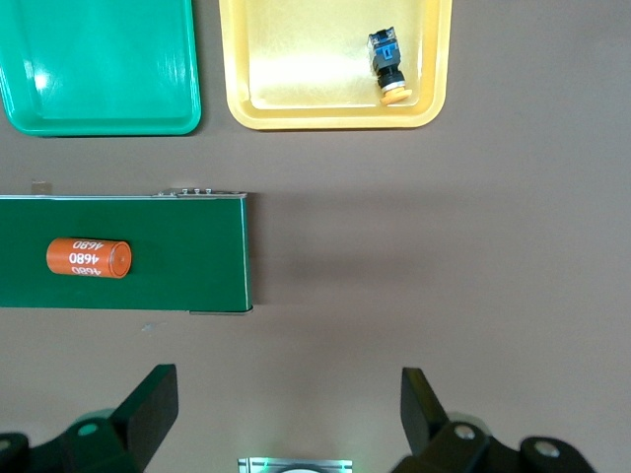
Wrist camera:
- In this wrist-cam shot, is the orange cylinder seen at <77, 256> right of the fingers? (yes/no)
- No
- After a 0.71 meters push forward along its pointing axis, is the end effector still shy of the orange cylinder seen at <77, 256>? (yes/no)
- No
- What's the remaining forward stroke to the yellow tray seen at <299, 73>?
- About 34.4 centimeters
